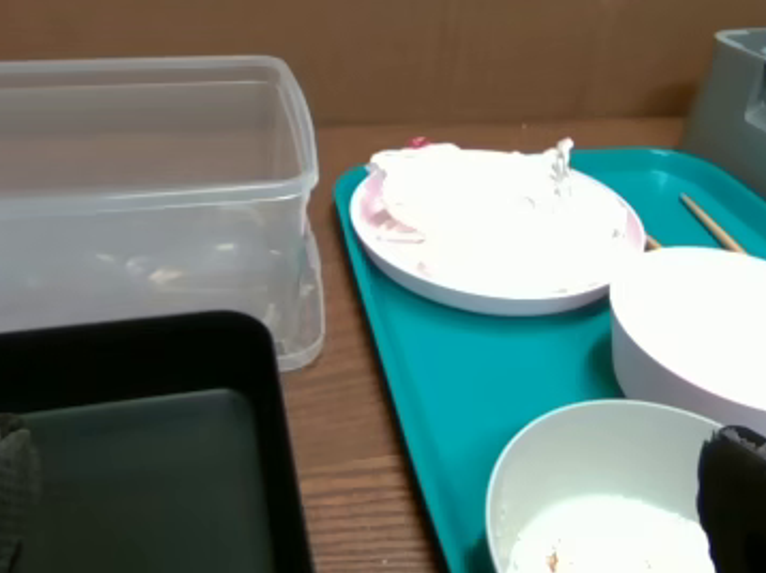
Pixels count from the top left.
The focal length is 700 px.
> Looking at the image, is the small white bowl near <747, 347> situated on the gripper's left or right?
A) right
B) left
A) right
> Would the hand remain short of the small white bowl near <747, 347> following a 400 mm forward move along its axis?
A) Yes
B) No
B) No
